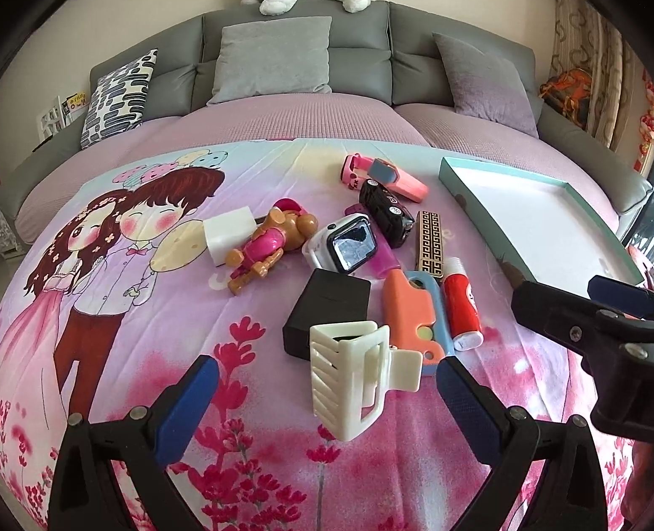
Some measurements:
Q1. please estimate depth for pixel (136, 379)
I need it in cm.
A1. ~12.3cm

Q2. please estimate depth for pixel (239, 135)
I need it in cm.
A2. ~43.3cm

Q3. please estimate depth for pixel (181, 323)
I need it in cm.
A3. ~15.6cm

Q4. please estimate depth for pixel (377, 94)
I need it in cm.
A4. ~80.6cm

